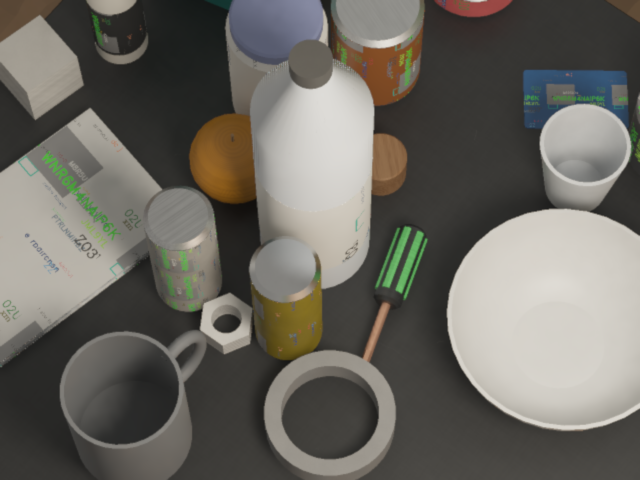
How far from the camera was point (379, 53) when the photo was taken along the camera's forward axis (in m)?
1.703

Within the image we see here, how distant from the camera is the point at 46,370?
5.591ft

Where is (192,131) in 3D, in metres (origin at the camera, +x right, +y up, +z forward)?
(-0.105, 0.090, 1.785)

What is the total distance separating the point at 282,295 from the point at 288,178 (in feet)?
0.310

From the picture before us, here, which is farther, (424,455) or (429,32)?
(429,32)

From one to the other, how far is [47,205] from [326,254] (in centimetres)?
24.4

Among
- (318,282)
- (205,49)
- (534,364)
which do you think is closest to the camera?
(318,282)

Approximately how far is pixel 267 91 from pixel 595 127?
333mm

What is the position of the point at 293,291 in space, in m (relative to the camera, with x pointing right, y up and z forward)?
(-0.019, -0.038, 1.584)

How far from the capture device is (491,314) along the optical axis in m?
1.706

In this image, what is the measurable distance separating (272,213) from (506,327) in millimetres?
222

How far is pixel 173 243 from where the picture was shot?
1600 millimetres

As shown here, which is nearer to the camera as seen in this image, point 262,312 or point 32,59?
point 262,312

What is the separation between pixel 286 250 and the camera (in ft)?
5.240

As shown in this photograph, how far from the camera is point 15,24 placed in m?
2.587

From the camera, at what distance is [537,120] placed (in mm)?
1785

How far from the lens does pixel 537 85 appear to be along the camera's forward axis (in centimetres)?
179.8

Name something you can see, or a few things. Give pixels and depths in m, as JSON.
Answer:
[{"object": "screwdriver", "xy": [396, 277], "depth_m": 1.707}]
